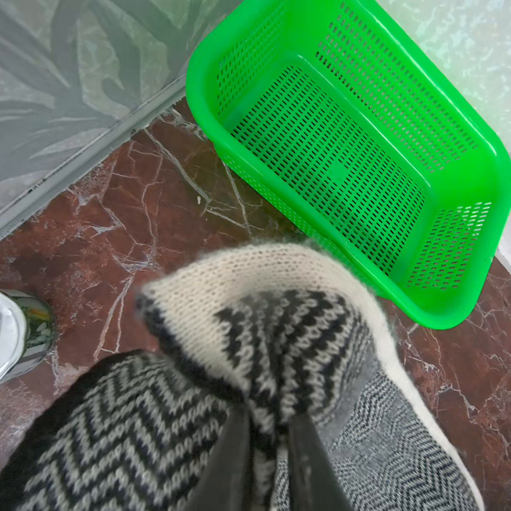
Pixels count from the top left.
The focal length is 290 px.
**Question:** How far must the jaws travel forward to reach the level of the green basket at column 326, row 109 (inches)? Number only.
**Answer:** 15.1

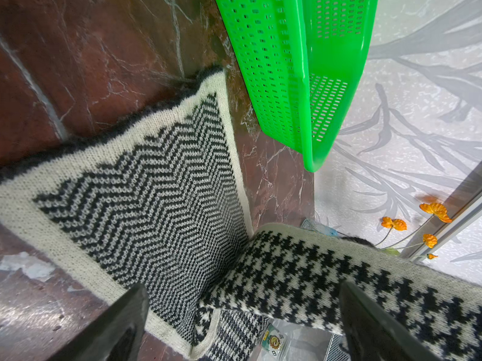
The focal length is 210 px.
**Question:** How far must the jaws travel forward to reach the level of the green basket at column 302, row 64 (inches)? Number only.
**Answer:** 4.5

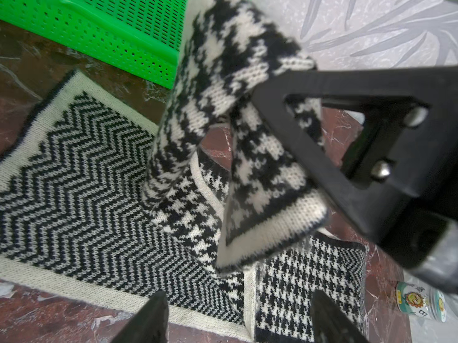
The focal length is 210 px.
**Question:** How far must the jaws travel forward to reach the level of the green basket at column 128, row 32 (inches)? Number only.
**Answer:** 6.4

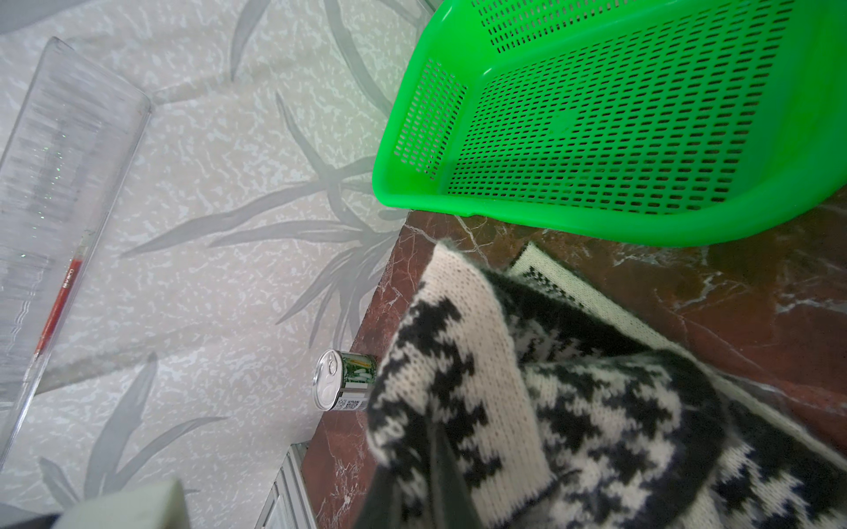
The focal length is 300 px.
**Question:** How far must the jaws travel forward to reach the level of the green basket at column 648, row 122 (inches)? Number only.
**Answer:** 8.4

